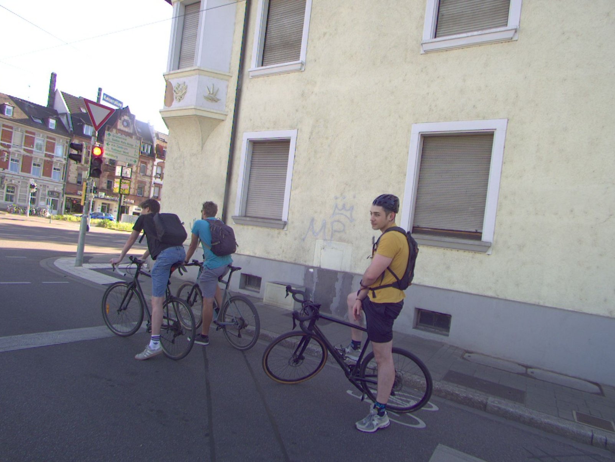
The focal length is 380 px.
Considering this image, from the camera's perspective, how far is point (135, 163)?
11.2m

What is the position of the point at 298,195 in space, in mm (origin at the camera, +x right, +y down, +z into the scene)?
(-199, -718, 8066)

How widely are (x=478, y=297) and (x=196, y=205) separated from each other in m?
6.80

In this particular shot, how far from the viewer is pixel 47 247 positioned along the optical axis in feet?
45.4

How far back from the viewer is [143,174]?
6549cm

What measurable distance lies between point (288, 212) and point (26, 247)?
1051cm

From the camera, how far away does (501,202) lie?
6.04m

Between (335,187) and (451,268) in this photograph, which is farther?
(335,187)

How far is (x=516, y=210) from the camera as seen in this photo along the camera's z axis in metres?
5.93

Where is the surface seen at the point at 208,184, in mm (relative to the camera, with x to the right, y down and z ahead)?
(-2452, -1110, 9481)

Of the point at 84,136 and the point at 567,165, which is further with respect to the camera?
the point at 84,136

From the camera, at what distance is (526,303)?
5720 millimetres

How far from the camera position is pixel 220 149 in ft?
30.7

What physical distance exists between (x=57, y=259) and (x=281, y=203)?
24.3 feet

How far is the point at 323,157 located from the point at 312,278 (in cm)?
237

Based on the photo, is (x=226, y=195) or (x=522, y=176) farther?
(x=226, y=195)

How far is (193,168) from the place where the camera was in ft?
32.2

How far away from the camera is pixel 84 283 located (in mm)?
8279

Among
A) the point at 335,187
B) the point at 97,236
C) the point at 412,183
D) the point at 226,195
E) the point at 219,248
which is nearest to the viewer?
the point at 219,248

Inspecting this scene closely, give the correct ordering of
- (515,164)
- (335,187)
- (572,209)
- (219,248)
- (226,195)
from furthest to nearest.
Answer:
(226,195) → (335,187) → (515,164) → (572,209) → (219,248)

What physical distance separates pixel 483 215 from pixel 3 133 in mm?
60103

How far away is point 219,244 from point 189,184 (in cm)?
542

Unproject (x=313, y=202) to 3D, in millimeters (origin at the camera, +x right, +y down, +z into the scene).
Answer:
(120, -570, 7869)
